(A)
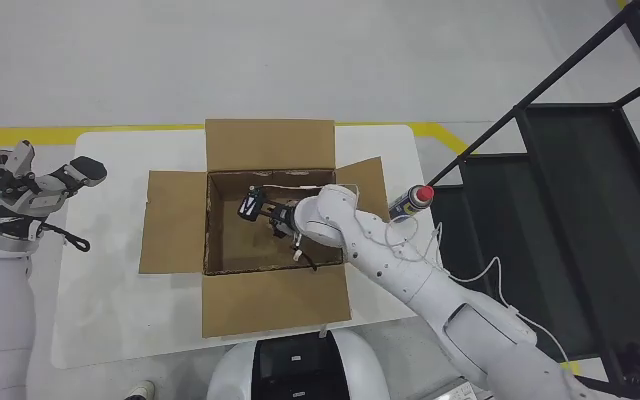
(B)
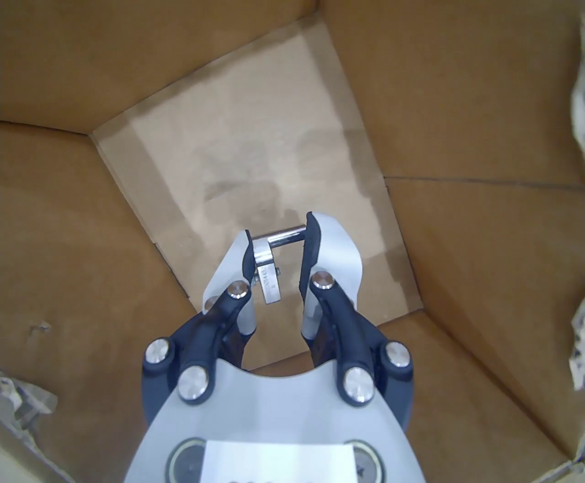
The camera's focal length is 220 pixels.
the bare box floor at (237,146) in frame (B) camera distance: 18.3 centimeters
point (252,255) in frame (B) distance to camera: 11.1 centimeters
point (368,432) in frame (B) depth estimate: 4.9 centimeters
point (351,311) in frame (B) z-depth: 7.8 centimeters
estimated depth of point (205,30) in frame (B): 12.8 centimeters
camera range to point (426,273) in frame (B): 18.6 centimeters
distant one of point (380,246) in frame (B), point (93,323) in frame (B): point (380,246) in frame (B)
